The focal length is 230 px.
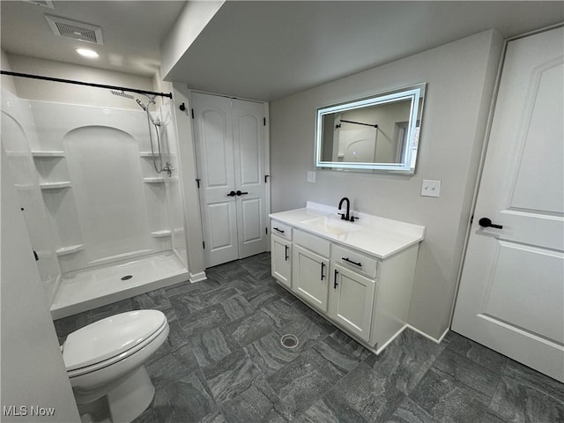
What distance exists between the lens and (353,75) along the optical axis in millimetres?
2049

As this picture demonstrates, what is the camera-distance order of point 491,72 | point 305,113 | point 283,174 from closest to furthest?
point 491,72 → point 305,113 → point 283,174

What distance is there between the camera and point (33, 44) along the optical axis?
208 centimetres

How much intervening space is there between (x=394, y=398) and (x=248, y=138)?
2.89 meters

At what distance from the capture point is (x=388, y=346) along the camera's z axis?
179 centimetres

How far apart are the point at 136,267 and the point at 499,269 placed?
3.63 m

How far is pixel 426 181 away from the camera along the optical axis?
1.71 meters

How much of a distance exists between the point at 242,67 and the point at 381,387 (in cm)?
255

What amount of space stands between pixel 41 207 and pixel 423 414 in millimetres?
3614

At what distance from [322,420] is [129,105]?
12.1ft

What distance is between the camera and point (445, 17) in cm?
123

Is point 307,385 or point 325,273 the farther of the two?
point 325,273

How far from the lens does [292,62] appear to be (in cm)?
181

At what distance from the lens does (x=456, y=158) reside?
1548 mm

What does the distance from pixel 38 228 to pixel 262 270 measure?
7.37ft

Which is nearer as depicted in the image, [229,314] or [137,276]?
[229,314]

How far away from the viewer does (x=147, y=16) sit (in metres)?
1.73

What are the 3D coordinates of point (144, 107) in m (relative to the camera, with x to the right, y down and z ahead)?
(-1.48, -1.12, 2.48)

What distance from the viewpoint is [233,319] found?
2.08 meters

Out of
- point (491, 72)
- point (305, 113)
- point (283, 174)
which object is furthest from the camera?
point (283, 174)

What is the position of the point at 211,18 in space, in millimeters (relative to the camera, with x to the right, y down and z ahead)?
(-384, -1060, 1268)

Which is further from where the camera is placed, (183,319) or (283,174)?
(283,174)

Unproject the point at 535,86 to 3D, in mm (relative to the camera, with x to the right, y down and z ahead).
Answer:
(1503, -740, 1372)
